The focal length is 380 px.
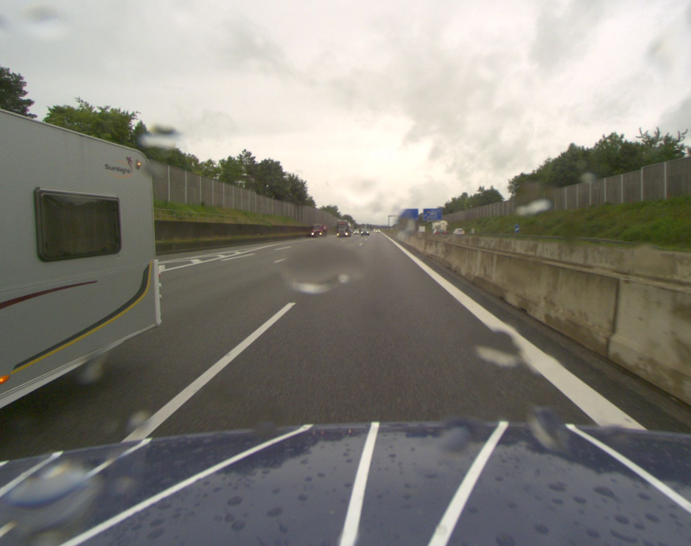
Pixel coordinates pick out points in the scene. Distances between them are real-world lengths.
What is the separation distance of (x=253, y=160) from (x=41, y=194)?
265 feet

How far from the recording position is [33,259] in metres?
3.19

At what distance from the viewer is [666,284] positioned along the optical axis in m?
8.12

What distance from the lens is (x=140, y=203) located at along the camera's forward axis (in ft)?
14.8

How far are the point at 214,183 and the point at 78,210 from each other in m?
57.7

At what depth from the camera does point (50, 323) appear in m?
3.36

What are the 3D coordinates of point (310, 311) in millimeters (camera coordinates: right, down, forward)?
(-697, 765, 8198)

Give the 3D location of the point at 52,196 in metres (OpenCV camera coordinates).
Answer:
(-2.43, -0.66, 3.35)

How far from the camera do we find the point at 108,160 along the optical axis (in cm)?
395

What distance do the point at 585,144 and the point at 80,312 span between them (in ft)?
265

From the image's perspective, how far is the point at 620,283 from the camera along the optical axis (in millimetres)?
9689

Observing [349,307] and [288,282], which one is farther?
[288,282]

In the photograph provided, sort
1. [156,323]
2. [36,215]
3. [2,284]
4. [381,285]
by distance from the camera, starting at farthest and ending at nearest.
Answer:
[381,285] > [156,323] > [36,215] > [2,284]

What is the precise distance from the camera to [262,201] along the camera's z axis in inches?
3141

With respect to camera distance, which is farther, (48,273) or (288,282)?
(288,282)

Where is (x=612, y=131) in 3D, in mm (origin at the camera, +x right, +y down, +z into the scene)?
(41563, -21882, 53704)

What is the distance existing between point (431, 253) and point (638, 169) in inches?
1775

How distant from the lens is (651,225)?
35.4m

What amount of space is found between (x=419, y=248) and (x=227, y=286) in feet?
47.3

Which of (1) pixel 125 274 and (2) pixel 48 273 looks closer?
(2) pixel 48 273

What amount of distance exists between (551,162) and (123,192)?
280 feet

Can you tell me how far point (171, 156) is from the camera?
1908 inches

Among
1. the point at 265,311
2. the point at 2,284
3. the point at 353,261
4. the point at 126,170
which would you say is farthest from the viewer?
the point at 353,261
